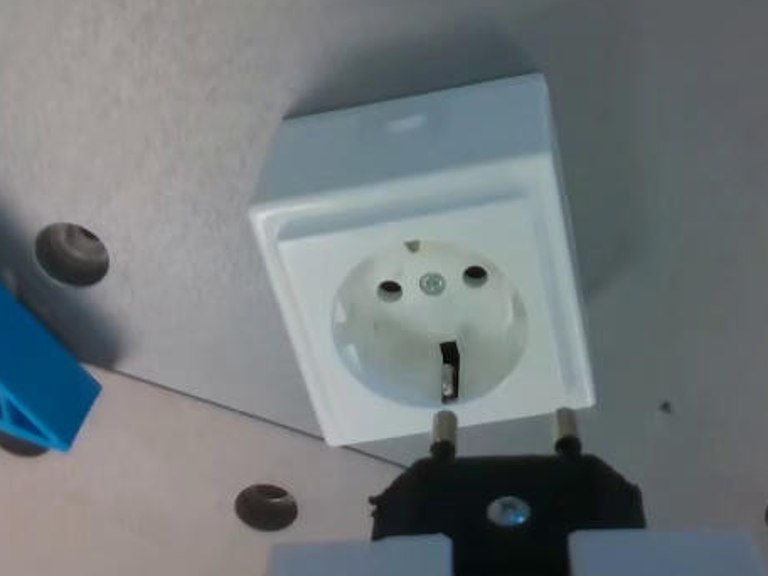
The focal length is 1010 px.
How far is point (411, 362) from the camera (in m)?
0.223
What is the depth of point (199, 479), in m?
0.293
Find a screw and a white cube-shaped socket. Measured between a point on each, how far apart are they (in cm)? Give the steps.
Screw: pixel (432, 283), depth ~ 22.0 cm
White cube-shaped socket: pixel (411, 226), depth ~ 19.5 cm
Difference across the image ~ 1.1 cm
Depth difference = 22.0 - 19.5 = 2.5 cm
Total distance = sqrt(difference across the image**2 + depth difference**2) = sqrt(1.1**2 + 2.5**2) = 2.7 cm
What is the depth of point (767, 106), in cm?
23.5
